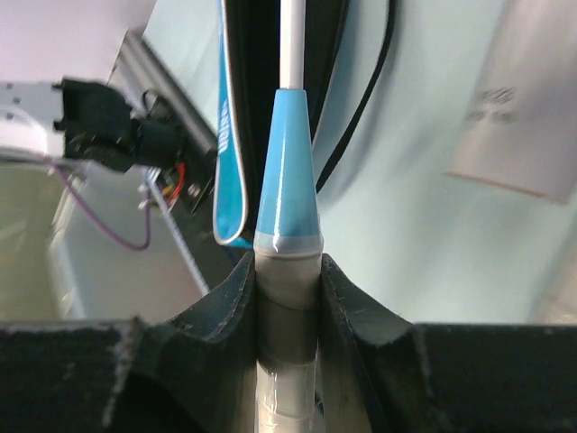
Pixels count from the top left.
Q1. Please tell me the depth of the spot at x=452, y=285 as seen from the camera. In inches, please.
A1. 9.8in

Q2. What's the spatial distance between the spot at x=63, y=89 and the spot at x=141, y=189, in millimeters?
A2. 204mm

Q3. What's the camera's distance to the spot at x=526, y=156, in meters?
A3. 0.172m

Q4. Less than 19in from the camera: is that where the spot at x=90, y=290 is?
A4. no

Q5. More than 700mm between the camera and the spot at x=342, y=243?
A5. no

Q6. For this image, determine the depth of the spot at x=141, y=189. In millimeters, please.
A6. 548mm

